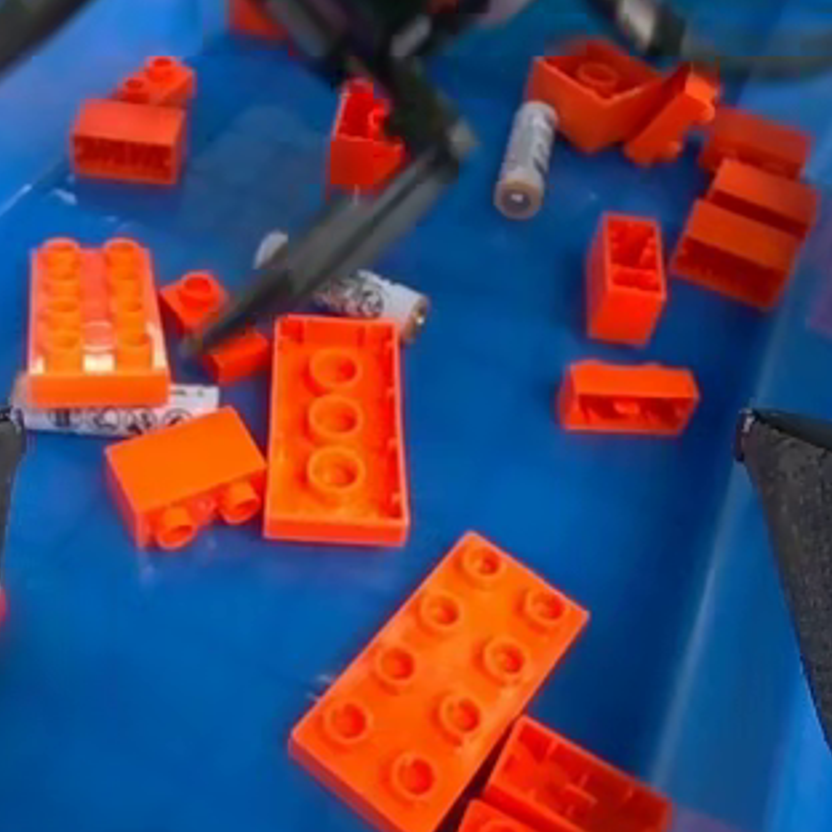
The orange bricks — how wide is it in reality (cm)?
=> about 2.8 cm
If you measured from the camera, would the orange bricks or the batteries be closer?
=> the orange bricks
